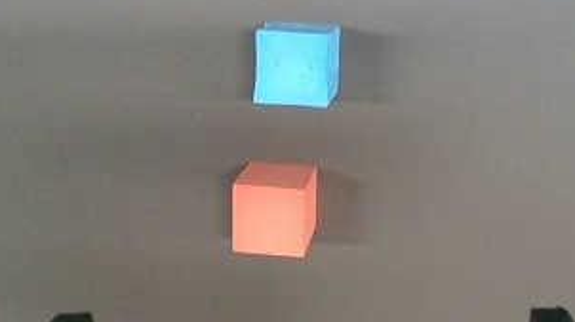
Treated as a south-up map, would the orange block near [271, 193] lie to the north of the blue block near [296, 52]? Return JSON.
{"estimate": "yes"}

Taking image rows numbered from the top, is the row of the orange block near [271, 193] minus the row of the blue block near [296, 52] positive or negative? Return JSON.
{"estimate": "positive"}

